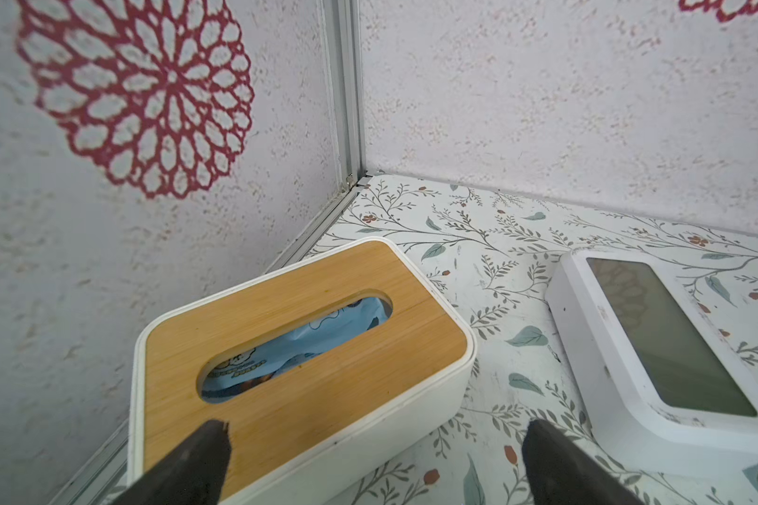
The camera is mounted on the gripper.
**Is it a move to the right to line the TCP up with the tissue box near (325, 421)? Return JSON.**
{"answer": false}

**Measured only along the gripper's pointing direction, how far away from the fingertips is the tissue box in cm? Return JSON.**
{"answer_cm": 3.9}

